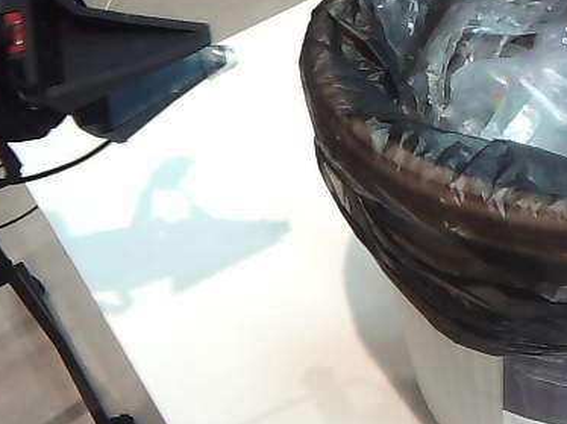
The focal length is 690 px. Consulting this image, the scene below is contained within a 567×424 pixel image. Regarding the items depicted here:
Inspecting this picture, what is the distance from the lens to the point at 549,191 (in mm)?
213

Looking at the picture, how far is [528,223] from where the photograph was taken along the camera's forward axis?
20.3 cm

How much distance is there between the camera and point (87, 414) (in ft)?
4.723

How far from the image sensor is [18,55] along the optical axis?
1.052ft

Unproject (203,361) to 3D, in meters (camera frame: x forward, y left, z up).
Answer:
(0.506, 0.056, -0.107)

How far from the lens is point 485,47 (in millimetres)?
310

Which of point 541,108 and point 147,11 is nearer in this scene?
point 541,108

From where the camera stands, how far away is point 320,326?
0.503m

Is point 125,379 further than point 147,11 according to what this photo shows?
No

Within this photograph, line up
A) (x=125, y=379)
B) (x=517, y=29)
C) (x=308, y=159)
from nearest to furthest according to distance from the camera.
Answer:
(x=517, y=29) → (x=308, y=159) → (x=125, y=379)

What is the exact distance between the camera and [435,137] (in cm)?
23.3

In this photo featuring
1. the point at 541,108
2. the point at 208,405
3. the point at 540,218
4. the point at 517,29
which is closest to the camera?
the point at 540,218

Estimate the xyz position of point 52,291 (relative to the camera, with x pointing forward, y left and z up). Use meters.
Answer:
(1.684, 0.537, -0.185)

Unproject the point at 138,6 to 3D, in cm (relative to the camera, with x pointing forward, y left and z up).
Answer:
(261.3, 53.4, 76.4)

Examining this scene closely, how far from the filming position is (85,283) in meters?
0.588

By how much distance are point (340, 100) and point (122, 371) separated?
4.329 ft

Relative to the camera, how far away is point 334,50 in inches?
11.48

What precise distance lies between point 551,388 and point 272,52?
567 millimetres

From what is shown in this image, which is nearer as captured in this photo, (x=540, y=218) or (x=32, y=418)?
(x=540, y=218)

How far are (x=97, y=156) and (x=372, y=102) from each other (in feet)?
1.609

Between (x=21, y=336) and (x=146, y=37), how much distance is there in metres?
1.422

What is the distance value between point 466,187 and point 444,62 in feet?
0.392

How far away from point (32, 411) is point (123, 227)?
3.303ft
